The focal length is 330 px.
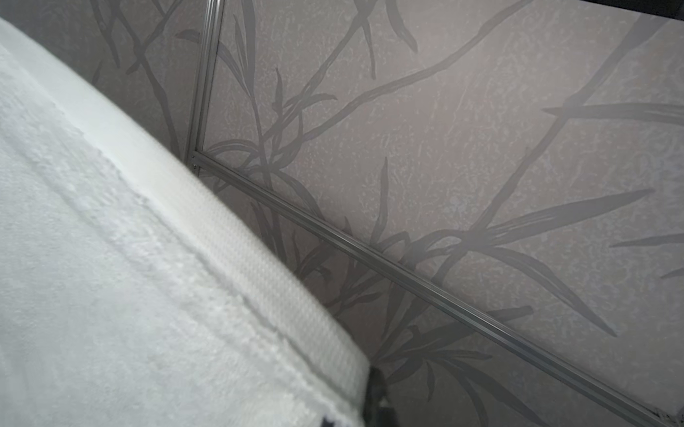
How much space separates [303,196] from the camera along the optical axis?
0.861m

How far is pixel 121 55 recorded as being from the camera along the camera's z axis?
2.455 ft

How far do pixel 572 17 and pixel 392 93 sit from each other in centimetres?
33.0

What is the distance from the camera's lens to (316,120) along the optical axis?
79.7cm

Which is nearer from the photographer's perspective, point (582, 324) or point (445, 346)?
point (582, 324)

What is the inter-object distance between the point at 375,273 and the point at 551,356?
37.9cm

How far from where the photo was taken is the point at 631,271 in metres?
0.549

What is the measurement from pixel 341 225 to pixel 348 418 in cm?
74.5

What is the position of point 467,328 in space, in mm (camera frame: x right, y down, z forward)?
(269, 228, 714)

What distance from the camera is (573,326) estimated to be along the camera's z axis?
61.1 cm

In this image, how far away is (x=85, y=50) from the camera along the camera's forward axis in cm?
69.2

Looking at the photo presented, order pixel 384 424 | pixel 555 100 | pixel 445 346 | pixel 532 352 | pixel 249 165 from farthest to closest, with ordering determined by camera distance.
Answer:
pixel 249 165, pixel 445 346, pixel 532 352, pixel 555 100, pixel 384 424

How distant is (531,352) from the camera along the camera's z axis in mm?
646

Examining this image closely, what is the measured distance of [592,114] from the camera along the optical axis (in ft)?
1.733

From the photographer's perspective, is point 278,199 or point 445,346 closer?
point 445,346

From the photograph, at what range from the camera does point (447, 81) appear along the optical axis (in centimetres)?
63.0

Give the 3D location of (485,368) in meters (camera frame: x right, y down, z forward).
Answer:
(0.306, 0.304, 0.711)

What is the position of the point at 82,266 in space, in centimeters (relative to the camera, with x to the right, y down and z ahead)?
(-9.4, 1.7, 12.6)

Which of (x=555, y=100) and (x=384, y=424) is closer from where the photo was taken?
(x=384, y=424)

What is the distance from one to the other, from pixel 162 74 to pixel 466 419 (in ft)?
3.456

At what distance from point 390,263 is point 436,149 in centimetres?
26.2

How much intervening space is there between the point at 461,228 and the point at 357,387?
63.9 cm

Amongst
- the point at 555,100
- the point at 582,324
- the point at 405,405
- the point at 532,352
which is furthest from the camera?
the point at 405,405
